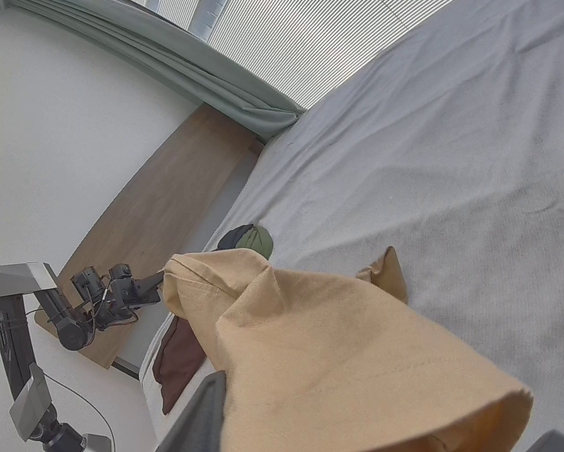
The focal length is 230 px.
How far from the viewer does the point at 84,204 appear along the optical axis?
0.830m

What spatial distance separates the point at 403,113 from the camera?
44.5 cm

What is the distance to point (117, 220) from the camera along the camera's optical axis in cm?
87.2

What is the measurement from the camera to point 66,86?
0.873 meters

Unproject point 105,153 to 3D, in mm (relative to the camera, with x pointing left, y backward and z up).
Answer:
(857, -945, 390)

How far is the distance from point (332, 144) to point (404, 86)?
0.235 meters

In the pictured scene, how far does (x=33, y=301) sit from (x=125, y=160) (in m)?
0.804

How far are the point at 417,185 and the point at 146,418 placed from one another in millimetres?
1249

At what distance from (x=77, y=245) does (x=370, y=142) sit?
3.702ft

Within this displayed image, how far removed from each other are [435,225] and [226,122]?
1.374 meters

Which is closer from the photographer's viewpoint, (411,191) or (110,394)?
(411,191)

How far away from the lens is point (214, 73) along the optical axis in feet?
3.693

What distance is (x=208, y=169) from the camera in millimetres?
1211

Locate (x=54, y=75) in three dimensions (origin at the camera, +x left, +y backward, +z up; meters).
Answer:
(1.248, -0.833, 0.950)

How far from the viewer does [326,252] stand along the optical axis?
1.233 feet

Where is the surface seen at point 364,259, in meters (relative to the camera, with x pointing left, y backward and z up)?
(-0.109, -0.309, -0.042)

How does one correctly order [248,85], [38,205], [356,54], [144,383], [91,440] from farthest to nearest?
1. [248,85]
2. [356,54]
3. [38,205]
4. [144,383]
5. [91,440]

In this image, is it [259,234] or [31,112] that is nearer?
[259,234]

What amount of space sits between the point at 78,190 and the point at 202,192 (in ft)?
2.030

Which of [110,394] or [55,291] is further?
[110,394]

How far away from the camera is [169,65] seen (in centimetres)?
108.0

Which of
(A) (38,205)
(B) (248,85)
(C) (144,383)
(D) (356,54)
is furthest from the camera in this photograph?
(B) (248,85)

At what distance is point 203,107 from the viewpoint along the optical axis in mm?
1304
